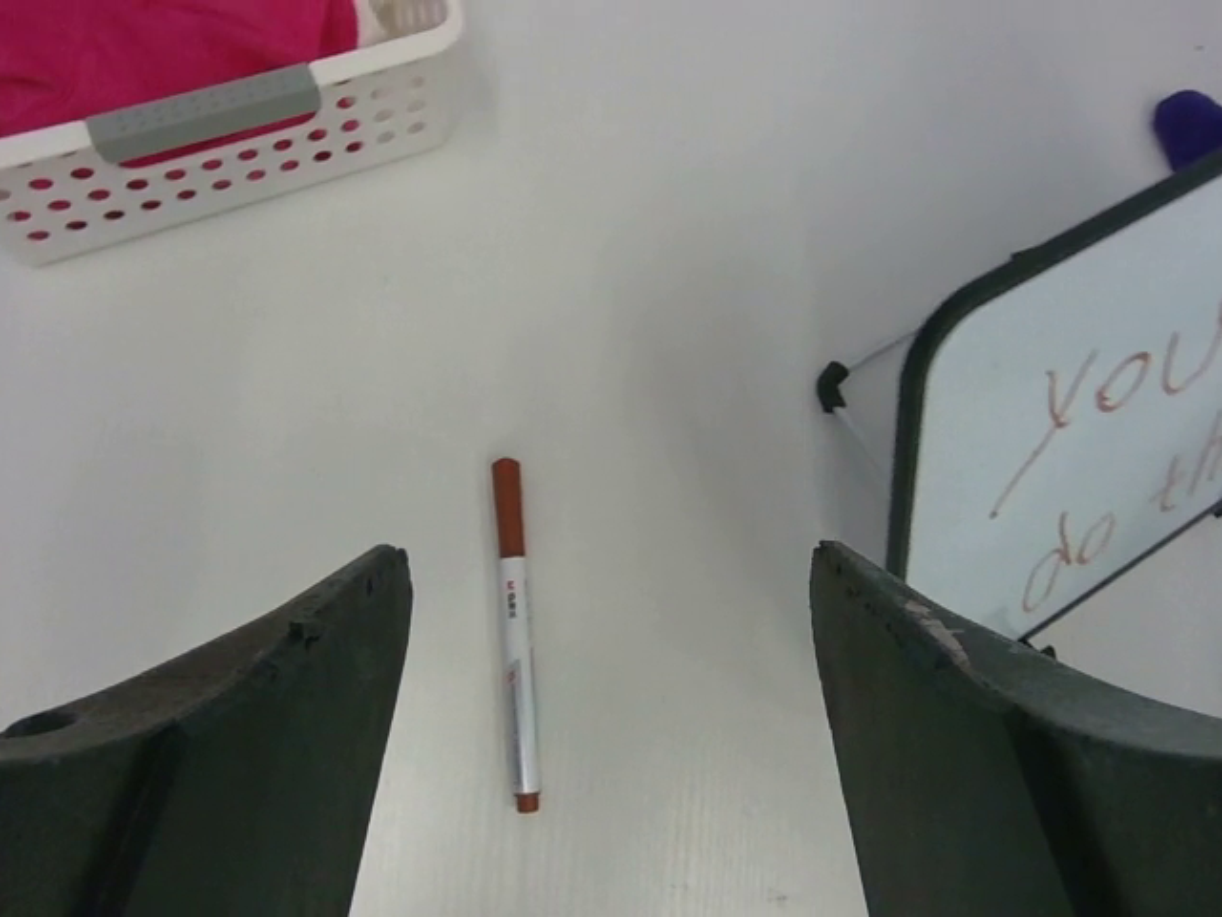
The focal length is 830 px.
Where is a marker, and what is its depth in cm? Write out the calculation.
Position in the image: (506, 469)
Edges: (505, 459), (528, 813)
Size in the image = √((528 - 505)² + (813 - 459)²) = 355 px
Real size ≈ 14.2 cm
Depth = focal length · real size / size in the image = 830 · 14.2 / 355 = 33.2 cm
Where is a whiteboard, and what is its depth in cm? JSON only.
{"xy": [1131, 371], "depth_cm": 25.8}
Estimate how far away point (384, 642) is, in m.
0.131
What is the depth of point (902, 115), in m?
0.451
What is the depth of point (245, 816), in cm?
8.4
